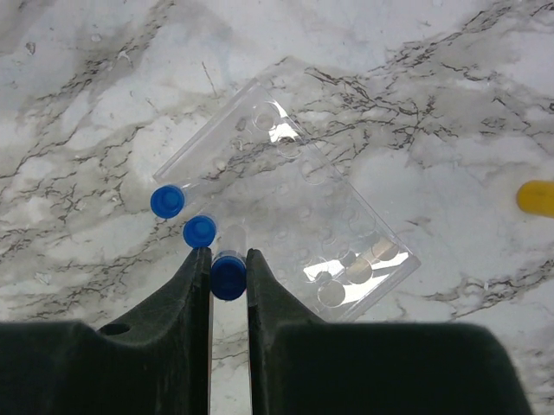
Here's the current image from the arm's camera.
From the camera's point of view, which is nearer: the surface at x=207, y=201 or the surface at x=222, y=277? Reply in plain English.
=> Depth-wise, of the surface at x=207, y=201 and the surface at x=222, y=277, the nearer is the surface at x=222, y=277.
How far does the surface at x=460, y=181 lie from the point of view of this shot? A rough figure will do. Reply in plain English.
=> The z-distance from the camera to the surface at x=460, y=181 is 239 millimeters.
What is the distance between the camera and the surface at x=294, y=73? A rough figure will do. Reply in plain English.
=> Looking through the camera, the surface at x=294, y=73 is about 226 millimeters away.
